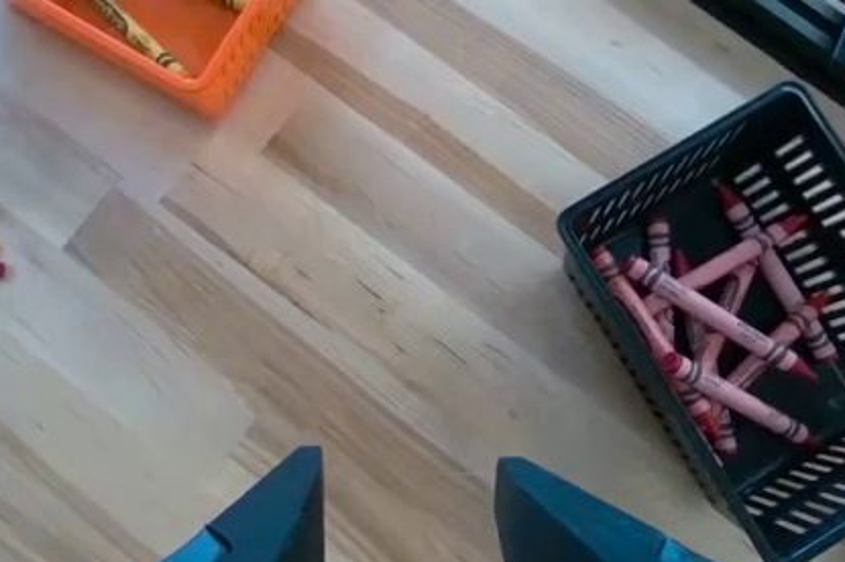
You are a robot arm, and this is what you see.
Prompt: If a plan requires the red crayon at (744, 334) to be left of the gripper in the camera view, is that requirement met?
Response: no

Prompt: In the camera's view, which way, right or left, should the red crayon be pushed to move it toward the gripper?
Response: left

